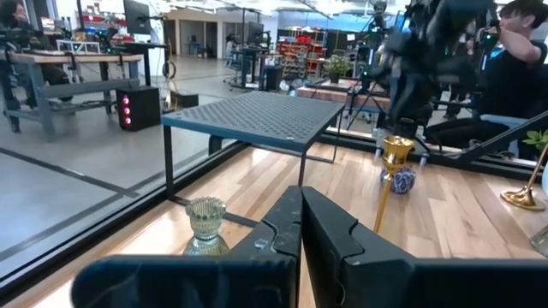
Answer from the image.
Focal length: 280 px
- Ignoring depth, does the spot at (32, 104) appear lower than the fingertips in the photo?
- No.
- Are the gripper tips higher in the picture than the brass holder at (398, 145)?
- No.
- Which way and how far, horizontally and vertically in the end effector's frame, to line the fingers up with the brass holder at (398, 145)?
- The in-plane displacement from the gripper axis to the brass holder at (398, 145) amounts to 0.115 metres to the right and 0.031 metres down.
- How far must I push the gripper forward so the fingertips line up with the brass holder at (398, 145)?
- The axial distance from the jaws to the brass holder at (398, 145) is 0.175 metres.
